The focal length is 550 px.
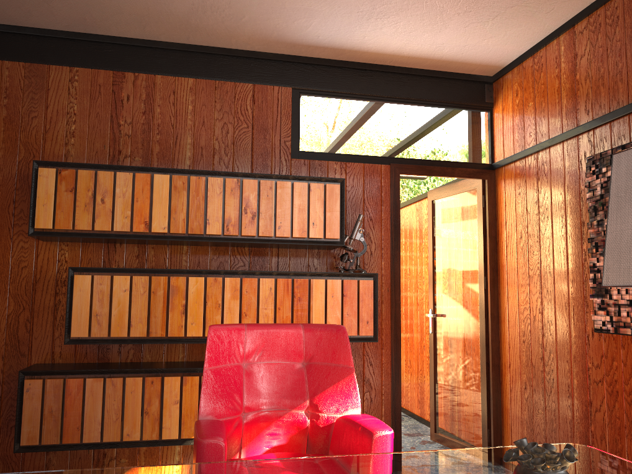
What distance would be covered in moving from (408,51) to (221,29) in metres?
1.14

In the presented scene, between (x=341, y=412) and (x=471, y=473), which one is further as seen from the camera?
(x=341, y=412)

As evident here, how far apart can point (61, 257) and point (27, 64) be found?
3.67 feet

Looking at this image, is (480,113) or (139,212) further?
(480,113)

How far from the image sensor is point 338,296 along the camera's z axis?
307 cm

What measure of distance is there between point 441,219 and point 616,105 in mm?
1682

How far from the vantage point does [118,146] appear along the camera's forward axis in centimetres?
320

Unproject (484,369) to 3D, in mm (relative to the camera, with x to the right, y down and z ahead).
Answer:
(1115, 879, 3641)

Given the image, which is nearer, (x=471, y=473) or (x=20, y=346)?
(x=471, y=473)

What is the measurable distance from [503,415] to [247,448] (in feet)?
6.69

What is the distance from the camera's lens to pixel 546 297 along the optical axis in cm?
314

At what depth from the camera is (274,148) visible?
3404 millimetres

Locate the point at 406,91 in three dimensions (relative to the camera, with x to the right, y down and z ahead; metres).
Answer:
(0.60, -0.96, 3.64)

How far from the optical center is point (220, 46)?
11.0 ft

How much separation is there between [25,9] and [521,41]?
9.13 ft

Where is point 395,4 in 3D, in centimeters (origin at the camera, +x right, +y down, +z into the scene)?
(41, -121, 286)

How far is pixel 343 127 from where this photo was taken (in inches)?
139

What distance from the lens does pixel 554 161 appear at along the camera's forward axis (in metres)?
3.10

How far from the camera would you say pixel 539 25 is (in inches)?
121

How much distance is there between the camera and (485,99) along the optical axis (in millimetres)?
3758

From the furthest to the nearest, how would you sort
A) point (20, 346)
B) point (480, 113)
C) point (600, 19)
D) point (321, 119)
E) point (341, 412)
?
point (480, 113)
point (321, 119)
point (20, 346)
point (600, 19)
point (341, 412)

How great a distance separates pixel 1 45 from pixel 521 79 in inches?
122

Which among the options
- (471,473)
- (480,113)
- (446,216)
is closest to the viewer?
(471,473)
